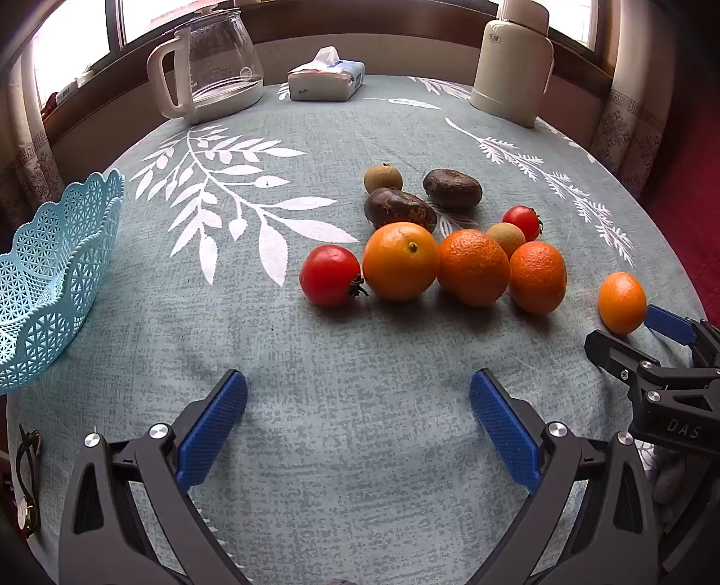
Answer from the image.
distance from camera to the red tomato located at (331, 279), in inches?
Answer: Estimated at 4.8 in.
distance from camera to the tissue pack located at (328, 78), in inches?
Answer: Estimated at 11.9 in.
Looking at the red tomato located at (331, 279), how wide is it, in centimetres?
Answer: 2.9 cm wide.
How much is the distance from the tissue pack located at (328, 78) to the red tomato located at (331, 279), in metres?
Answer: Close to 0.352 m.
